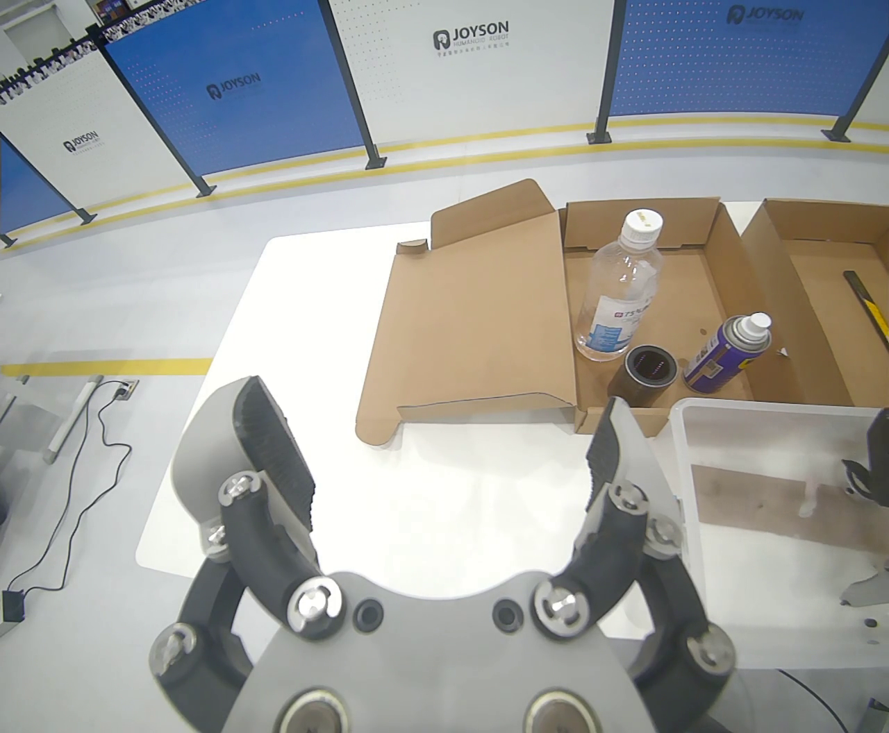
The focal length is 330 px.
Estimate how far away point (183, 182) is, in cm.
260.1
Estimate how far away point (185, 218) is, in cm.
241.7
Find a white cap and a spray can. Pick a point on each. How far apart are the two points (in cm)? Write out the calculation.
White cap: pixel (643, 225), depth ≈ 27.1 cm
Spray can: pixel (745, 336), depth ≈ 29.4 cm
Gap across the image ≈ 14.5 cm
Depth gap = 29.4 − 27.1 = 2.3 cm
Straight-line distance = √(gap across the image² + depth gap²) = √(14.5² + 2.3²) = 14.7 cm
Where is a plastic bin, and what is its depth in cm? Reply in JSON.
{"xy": [769, 588], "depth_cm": 28.1}
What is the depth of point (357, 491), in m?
0.396
